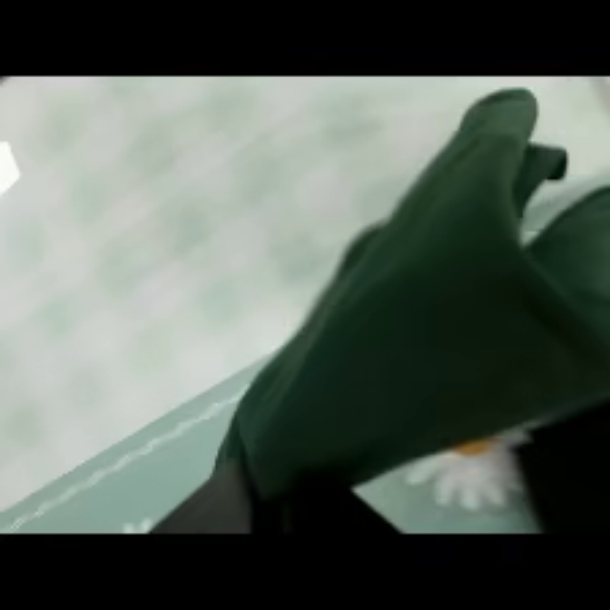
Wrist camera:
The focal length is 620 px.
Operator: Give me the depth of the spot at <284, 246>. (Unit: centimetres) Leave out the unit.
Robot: 55
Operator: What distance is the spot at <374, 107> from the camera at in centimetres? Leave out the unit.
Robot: 52
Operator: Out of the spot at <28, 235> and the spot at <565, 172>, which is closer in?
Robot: spot at <565, 172>
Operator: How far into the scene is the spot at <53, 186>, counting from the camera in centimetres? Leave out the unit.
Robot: 63
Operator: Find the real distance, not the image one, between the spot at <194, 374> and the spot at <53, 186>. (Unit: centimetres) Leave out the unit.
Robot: 24
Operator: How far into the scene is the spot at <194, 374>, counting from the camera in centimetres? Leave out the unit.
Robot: 59
